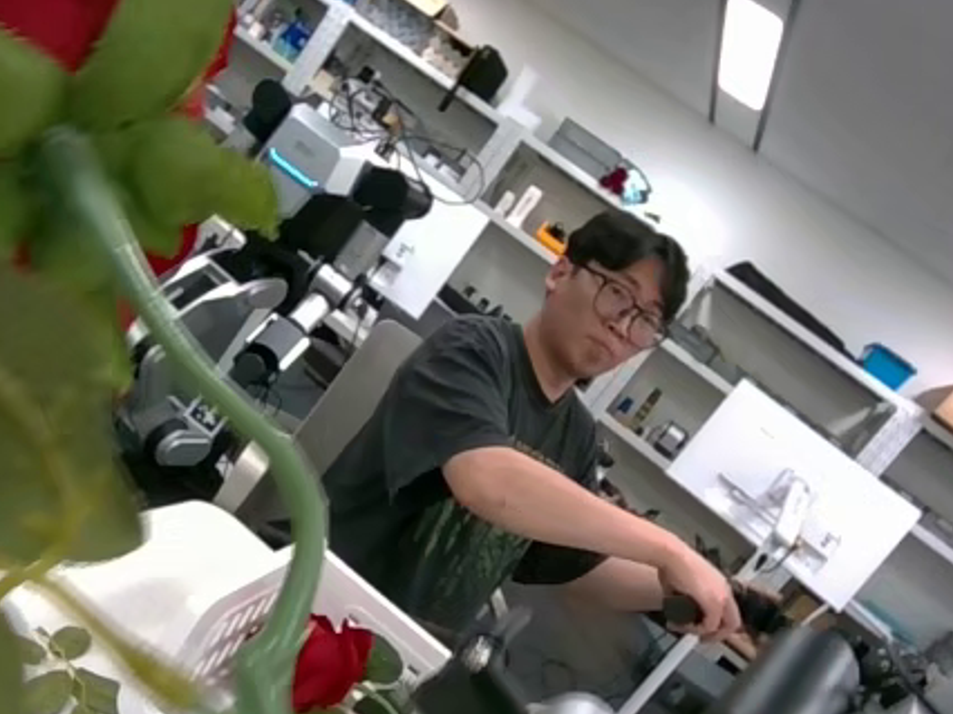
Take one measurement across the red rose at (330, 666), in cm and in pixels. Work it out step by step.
Real size ≈ 7.5 cm
Opposite edges: (318, 707), (343, 626)
Apparent size = √((343 - 318)² + (707 - 626)²) = 85 px
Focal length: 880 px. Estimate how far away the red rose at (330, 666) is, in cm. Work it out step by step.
Depth = focal length · real size / apparent size = 880 · 7.5 / 85 = 77.6 cm
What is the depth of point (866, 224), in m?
5.380
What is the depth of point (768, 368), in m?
5.345
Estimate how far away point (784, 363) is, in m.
5.319
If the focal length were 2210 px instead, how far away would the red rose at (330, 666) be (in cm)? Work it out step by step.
Depth = focal length · real size / apparent size = 2210 · 7.5 / 85 = 195.0 cm
